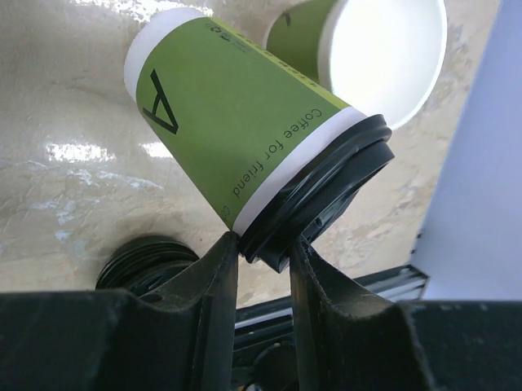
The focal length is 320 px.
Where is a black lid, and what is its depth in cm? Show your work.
Location: (320, 193)
Edge pixels: (248, 261), (388, 128)
Apparent span = √((388 − 248)² + (261 − 128)²) = 193 px
Actual span ≈ 7.5 cm
Depth = focal length × actual span ÷ apparent span = 320 × 7.5 ÷ 193 = 12.4 cm
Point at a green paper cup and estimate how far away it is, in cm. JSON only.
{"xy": [373, 52], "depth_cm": 17.7}
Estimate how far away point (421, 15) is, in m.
0.182
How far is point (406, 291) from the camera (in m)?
0.528
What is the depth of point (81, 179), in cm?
23.6
